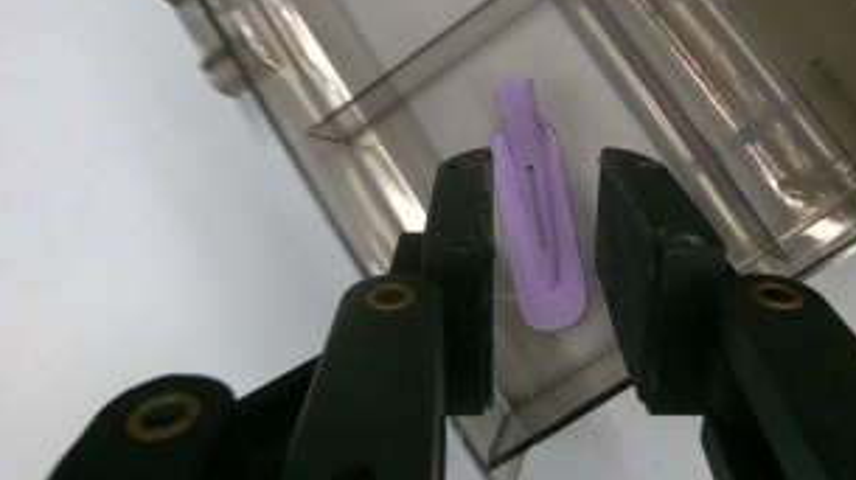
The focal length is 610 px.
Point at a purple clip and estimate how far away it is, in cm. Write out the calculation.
Location: (526, 152)
Edge pixels: (511, 84), (559, 329)
Apparent size = √((559 − 511)² + (329 − 84)²) = 250 px
True size ≈ 4.4 cm
Depth = focal length × true size ÷ apparent size = 610 × 4.4 ÷ 250 = 10.7 cm
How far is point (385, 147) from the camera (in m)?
0.139
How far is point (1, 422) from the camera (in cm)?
14.9
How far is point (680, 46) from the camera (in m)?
0.131
